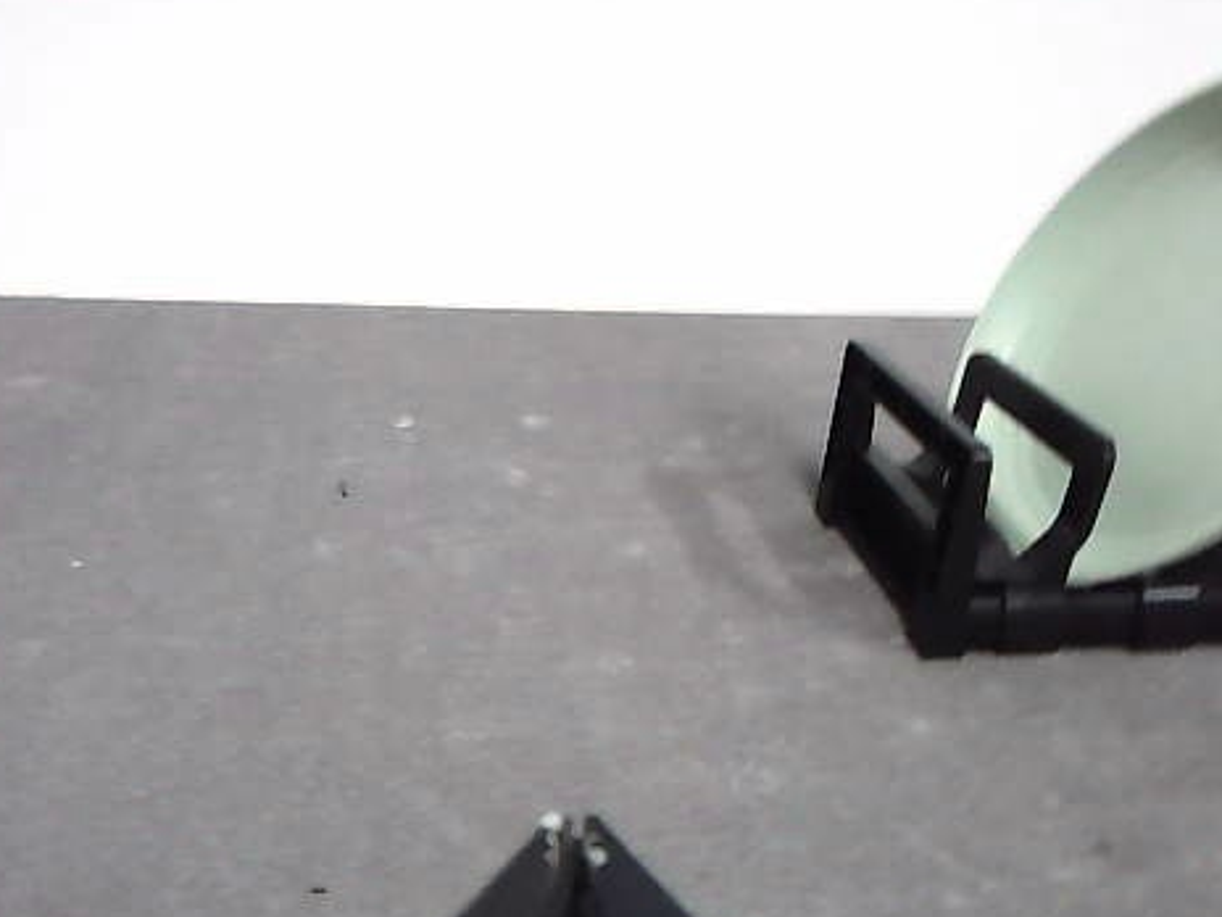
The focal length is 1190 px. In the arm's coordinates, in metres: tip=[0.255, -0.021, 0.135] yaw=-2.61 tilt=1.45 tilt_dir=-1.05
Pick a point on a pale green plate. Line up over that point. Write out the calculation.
Pale green plate: at (1199, 299)
Where the gripper would land: below the picture
Gap right in the picture ≈ 0.238 m
Gap up in the picture ≈ 0.351 m
Picture right, in the arm's axes = (cos(yaw), sin(yaw)) = (cos(-2.61), sin(-2.61)) = (-0.862, -0.507)
Picture up, in the arm's axes = (-sin(yaw), cos(yaw)) = (0.507, -0.862)
Move = gap right × picture right + gap up × picture up = 0.238 × (-0.862, -0.507) + 0.351 × (0.507, -0.862) = (-0.027, -0.423) m
New position = tip + move = (0.255, -0.021) + (-0.027, -0.423) = (0.228, -0.444) m
Distance to move = √((-0.027)² + (-0.423)²) = 0.424 m
Lined up already (within 0.02 m)? 0.424 ≥ 0.02, so no
